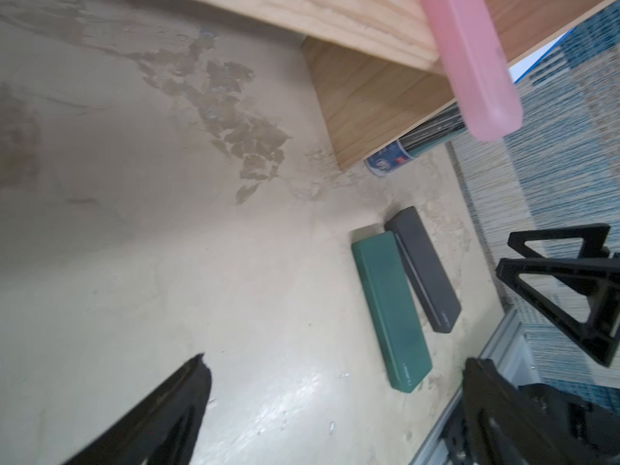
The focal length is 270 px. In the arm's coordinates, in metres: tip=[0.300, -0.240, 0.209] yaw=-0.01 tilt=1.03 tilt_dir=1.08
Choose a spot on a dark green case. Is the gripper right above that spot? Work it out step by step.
Dark green case: at (376, 251)
Going straight down, the gripper lands at: (206, 351)
Error right in the picture ≈ 0.198 m
Error up in the picture ≈ 0.117 m
Picture right, in the arm's axes = (cos(yaw), sin(yaw)) = (cos(-0.01), sin(-0.01)) = (1.000, -0.010)
Picture up, in the arm's axes = (-sin(yaw), cos(yaw)) = (0.010, 1.000)
Move = error right * picture right + error up * picture up = 0.198 * (1.000, -0.010) + 0.117 * (0.010, 1.000) = (0.199, 0.115) m
Target = tip + move = (0.300, -0.240) + (0.199, 0.115) = (0.499, -0.125) m
Length of the move = sqrt(0.199^2 + 0.115^2) = 0.230 m
Lined up (within 0.02 m)? 0.230 >= 0.02, so no
